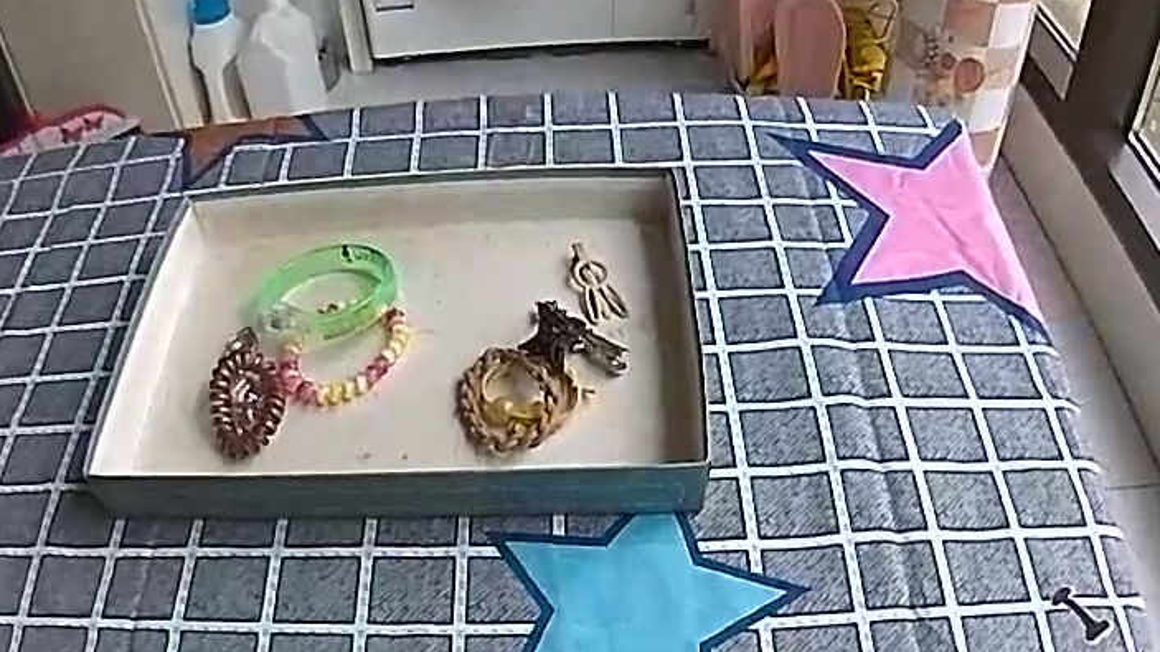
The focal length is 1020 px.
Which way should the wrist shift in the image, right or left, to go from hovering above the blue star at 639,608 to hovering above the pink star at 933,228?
Right.

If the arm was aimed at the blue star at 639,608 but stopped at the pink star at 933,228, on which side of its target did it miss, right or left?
Right.

